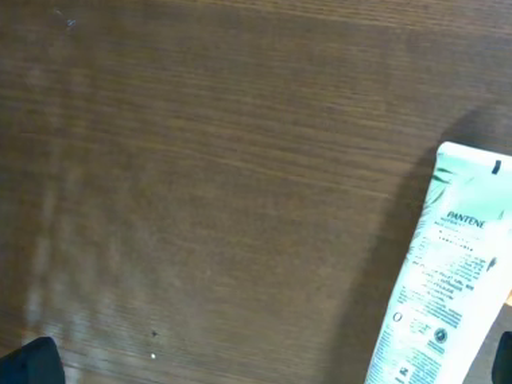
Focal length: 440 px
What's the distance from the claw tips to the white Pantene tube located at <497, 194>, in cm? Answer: About 18.2 cm.
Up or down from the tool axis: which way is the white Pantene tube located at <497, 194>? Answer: Down.
